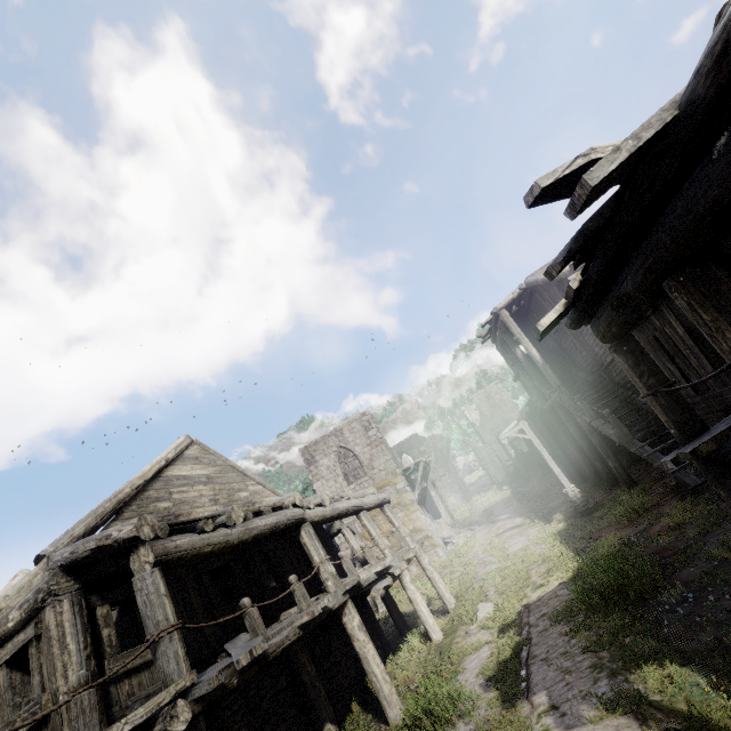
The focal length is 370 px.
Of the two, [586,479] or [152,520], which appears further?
[586,479]

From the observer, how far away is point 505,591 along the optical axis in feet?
39.5

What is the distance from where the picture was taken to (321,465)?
27.0 meters

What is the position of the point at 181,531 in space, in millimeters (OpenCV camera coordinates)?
(-3842, 3462, 7613)

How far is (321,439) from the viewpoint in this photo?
27.7 m

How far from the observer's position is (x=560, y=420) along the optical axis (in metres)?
21.8

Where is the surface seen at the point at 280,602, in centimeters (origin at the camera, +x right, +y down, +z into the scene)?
(-230, 640, 987)

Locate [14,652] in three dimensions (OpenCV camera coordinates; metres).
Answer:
(-6.25, 5.11, 6.50)

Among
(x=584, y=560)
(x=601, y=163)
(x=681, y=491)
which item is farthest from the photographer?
(x=681, y=491)

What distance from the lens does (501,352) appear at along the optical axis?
25672 millimetres

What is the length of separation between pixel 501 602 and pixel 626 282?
993cm

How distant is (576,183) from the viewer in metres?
3.36

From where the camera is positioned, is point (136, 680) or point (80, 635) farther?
point (136, 680)

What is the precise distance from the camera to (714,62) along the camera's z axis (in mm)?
2336

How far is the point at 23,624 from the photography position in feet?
22.2

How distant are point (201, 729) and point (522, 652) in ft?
20.2

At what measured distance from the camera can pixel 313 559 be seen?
9.48m

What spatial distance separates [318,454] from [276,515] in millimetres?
18342

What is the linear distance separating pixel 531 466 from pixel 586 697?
137 feet

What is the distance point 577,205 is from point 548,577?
11.7 metres

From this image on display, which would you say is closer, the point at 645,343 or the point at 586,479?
the point at 645,343

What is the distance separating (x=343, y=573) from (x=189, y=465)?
7026 millimetres

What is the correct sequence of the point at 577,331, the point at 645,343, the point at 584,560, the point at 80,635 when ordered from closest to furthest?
the point at 80,635, the point at 645,343, the point at 584,560, the point at 577,331
